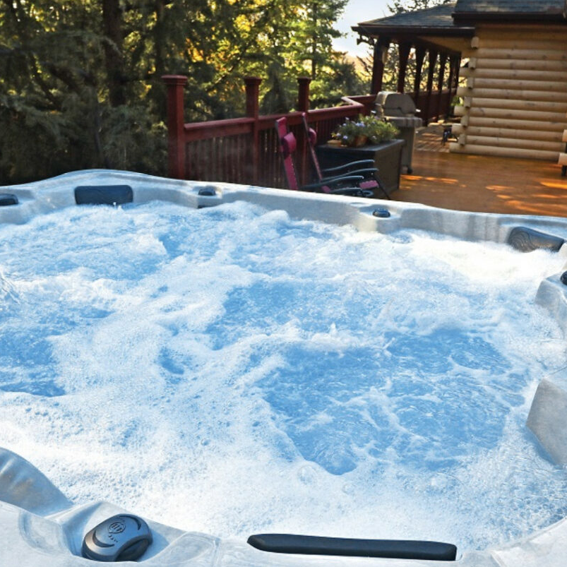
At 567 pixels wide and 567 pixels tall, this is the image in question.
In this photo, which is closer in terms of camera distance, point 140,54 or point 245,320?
point 245,320

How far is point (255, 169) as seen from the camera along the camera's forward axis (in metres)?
5.64

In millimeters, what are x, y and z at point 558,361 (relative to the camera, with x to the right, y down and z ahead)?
(996, 282, 2305)

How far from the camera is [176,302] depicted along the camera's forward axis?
292 centimetres

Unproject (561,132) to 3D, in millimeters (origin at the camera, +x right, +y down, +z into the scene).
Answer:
(3867, -2096, 8966)

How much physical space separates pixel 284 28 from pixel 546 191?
4.67 meters

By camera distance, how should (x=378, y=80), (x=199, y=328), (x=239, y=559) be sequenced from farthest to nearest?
(x=378, y=80) → (x=199, y=328) → (x=239, y=559)

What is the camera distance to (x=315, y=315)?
2.81 m

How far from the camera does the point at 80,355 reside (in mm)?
2402

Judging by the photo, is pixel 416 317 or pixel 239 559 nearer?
pixel 239 559

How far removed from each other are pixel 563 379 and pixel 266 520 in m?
0.89

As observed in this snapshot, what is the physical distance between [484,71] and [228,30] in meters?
3.83

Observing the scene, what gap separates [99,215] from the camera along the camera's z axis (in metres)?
4.03

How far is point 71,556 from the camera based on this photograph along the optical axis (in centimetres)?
105

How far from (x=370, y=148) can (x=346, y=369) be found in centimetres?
403

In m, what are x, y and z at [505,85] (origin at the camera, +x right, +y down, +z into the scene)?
(3.12, -2.79, 9.09)

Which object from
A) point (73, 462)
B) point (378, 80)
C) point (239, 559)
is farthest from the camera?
point (378, 80)

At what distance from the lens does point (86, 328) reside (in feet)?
8.63

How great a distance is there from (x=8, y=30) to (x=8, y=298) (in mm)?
4867

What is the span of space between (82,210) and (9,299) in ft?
4.38

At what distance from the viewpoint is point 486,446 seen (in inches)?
72.4

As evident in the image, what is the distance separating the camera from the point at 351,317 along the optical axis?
2786mm

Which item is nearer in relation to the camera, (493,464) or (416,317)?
(493,464)
